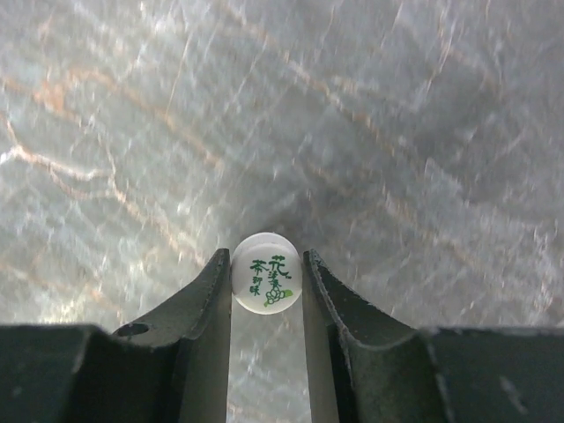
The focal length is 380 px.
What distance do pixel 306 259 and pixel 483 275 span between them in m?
0.094

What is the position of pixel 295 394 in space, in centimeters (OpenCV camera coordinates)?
(0.7, 9.3, 19.3)

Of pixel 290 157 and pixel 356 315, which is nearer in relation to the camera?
pixel 356 315

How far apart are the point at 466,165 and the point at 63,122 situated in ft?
0.534

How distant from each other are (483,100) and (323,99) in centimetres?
6.3

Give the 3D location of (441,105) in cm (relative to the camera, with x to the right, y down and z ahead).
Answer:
(6.2, -4.2, 15.0)

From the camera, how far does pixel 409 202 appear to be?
16.2 cm

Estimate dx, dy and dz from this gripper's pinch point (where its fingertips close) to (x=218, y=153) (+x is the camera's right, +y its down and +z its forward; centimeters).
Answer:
(-2.0, -4.0, 0.3)

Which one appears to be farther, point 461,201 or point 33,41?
point 461,201

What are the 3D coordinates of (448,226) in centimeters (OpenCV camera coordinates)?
(7.2, 0.6, 16.6)

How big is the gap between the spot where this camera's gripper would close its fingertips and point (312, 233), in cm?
2.5

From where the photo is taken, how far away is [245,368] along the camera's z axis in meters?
0.186

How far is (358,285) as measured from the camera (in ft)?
0.571

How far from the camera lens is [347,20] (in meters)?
0.139

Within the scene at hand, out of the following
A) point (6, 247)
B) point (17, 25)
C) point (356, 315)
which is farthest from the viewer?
point (6, 247)

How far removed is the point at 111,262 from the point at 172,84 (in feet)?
0.267

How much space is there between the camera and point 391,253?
0.170m

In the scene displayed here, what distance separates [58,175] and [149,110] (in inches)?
1.86

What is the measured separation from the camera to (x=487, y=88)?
0.149m

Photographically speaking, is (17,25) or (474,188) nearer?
(17,25)

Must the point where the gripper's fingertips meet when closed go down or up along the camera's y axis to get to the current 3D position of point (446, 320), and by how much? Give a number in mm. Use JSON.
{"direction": "down", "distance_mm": 35}

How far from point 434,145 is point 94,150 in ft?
0.448

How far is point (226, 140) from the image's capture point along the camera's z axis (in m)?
0.151

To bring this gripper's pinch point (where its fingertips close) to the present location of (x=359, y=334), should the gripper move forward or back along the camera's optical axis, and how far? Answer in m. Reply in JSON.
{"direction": "back", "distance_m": 0.079}

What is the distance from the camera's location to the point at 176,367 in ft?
0.173

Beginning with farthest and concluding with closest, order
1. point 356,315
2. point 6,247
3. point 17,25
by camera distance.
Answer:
point 6,247 > point 17,25 > point 356,315

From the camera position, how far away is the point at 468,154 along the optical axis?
6.17 inches
